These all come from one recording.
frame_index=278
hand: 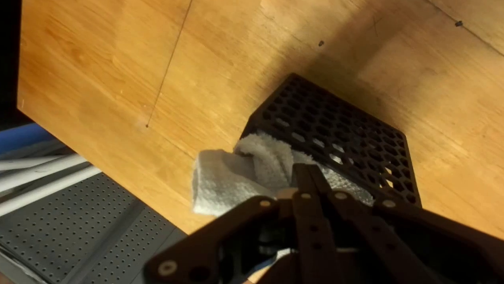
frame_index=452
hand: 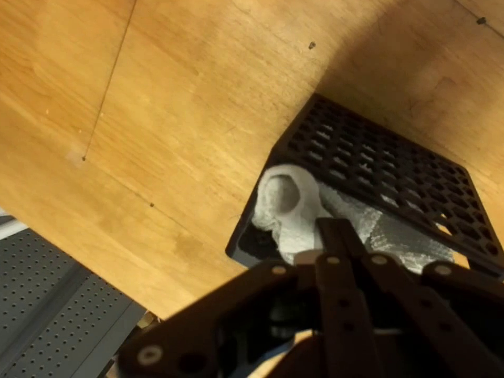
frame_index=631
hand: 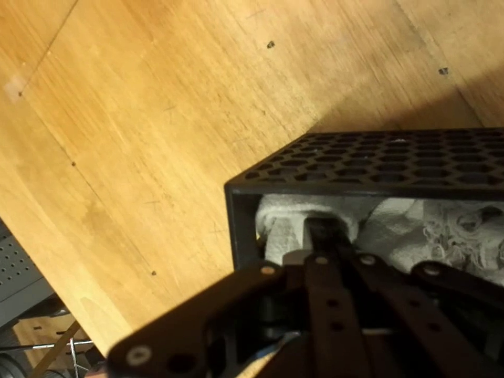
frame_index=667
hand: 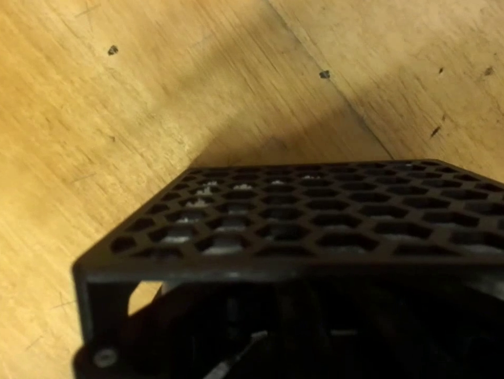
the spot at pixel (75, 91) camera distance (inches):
8.3
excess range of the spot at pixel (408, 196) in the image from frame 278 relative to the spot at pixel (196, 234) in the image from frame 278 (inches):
4.1
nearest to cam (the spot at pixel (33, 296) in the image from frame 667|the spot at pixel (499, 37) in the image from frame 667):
spot at pixel (499, 37) in the image from frame 667
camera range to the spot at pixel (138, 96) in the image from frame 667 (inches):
8.3
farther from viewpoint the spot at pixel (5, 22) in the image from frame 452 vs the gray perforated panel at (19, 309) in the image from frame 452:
gray perforated panel at (19, 309) in the image from frame 452
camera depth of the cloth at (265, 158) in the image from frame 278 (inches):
7.2
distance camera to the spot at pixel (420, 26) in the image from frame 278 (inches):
10.1
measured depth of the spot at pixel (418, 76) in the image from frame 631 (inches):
9.6
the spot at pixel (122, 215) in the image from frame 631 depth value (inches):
15.0
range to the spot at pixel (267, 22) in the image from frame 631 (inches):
10.7
